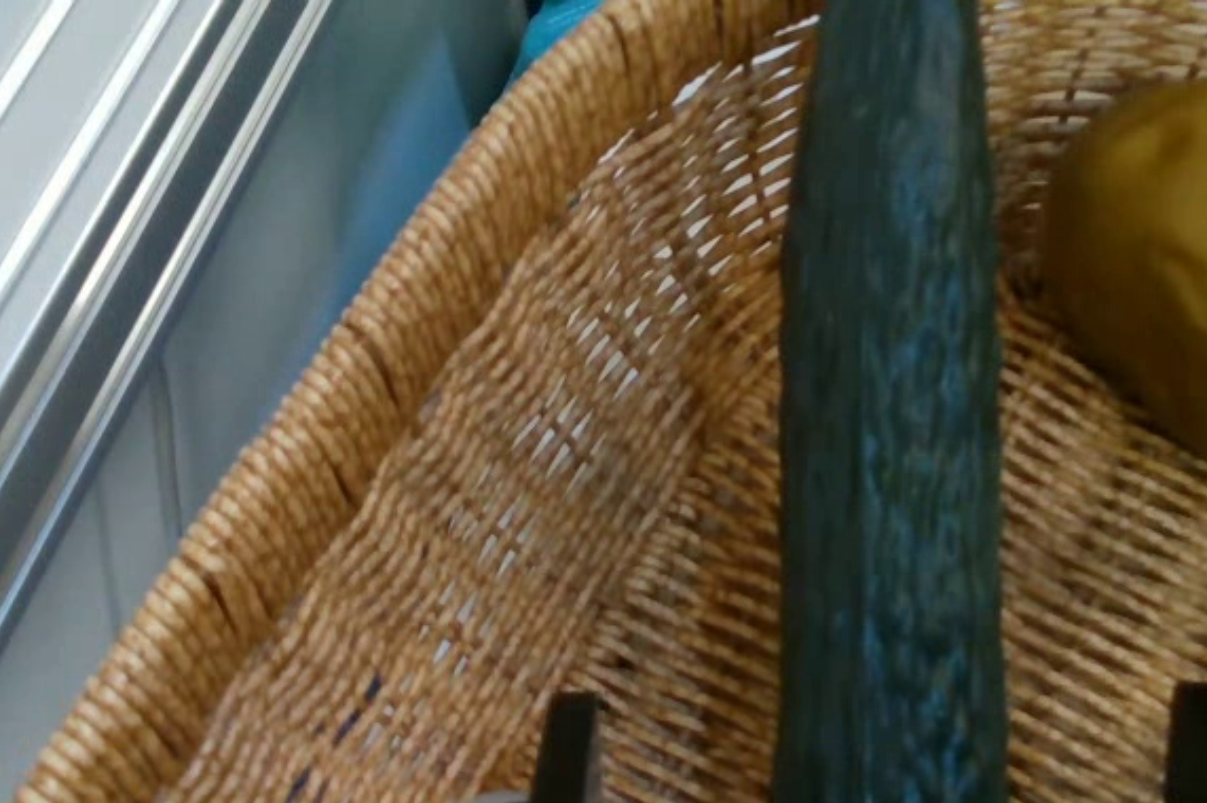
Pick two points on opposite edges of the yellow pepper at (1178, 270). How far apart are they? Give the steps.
Actual size ≈ 6.5 cm
Endpoints: (1178, 85), (1178, 440)
Size in the image = 440 - 85 = 355 px
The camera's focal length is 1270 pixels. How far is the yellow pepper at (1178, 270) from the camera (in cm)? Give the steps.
Depth = focal length * actual size / size in the image = 1270 * 6.5 / 355 = 23.3 cm
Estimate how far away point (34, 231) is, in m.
0.342
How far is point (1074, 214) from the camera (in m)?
0.238
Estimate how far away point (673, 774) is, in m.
0.237
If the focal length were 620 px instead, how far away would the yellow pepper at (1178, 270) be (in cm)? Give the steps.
Depth = focal length * actual size / size in the image = 620 * 6.5 / 355 = 11.4 cm
